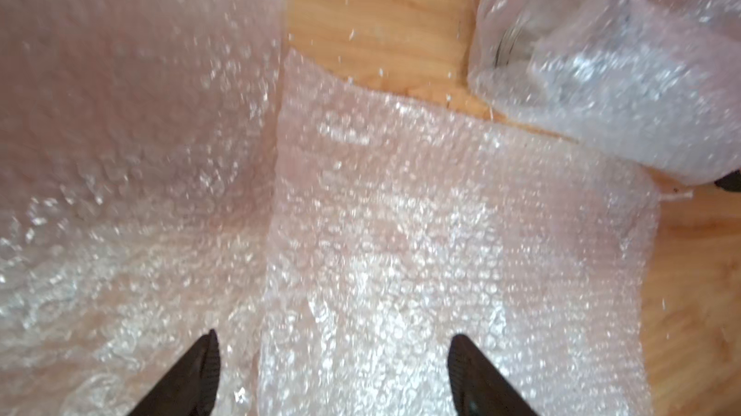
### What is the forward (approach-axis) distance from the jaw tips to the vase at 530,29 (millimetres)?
Around 179 millimetres

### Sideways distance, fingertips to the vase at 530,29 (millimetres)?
Right 139 millimetres

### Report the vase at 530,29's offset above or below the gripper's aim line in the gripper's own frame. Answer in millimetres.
Up 76 millimetres

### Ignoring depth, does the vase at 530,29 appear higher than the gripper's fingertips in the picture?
Yes

